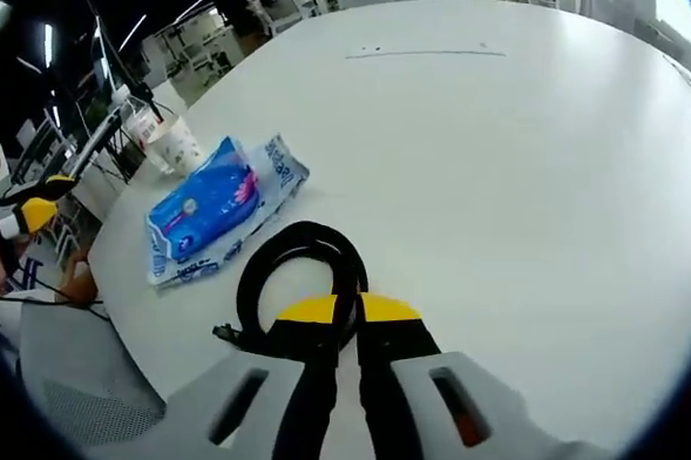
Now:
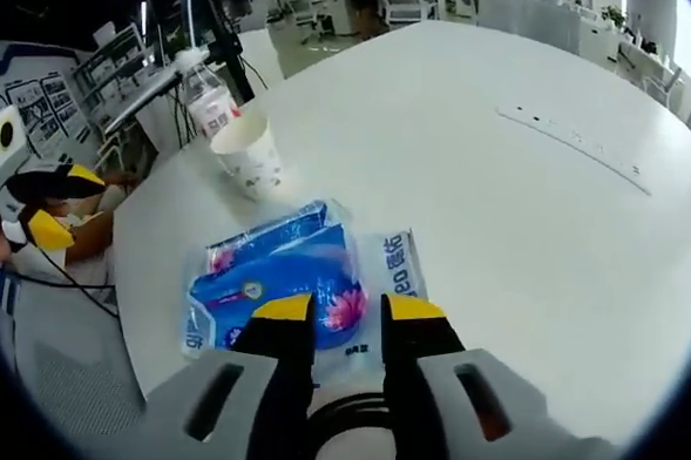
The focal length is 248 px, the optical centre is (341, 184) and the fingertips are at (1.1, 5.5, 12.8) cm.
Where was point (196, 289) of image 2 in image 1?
[153, 215]
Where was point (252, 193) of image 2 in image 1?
[182, 168]
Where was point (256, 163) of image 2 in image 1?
[178, 140]
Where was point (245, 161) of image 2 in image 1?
[171, 139]
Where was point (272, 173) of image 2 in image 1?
[191, 147]
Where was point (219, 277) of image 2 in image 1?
[166, 203]
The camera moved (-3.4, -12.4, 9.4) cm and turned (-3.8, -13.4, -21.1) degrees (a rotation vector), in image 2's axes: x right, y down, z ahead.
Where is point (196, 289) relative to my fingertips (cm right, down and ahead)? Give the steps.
In image 1: (153, 215)
Lens distortion: too large to triangulate
Estimated depth ≈ 15.0 cm
Right of the camera ≈ -10.8 cm
Down from the camera ≈ 7.8 cm
Offset = (right, down, depth) - fingertips = (-10.8, 7.8, 15.0) - (1.1, 5.5, 12.8) = (-11.9, 2.3, 2.2) cm
Between the fingers? no
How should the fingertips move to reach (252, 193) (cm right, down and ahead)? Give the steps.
In image 1: (182, 168)
Lens distortion: too large to triangulate
Estimated depth ≈ 25.7 cm
Right of the camera ≈ -9.6 cm
Down from the camera ≈ 0.9 cm
Offset = (right, down, depth) - fingertips = (-9.6, 0.9, 25.7) - (1.1, 5.5, 12.8) = (-10.7, -4.6, 12.9) cm
Between the fingers? no
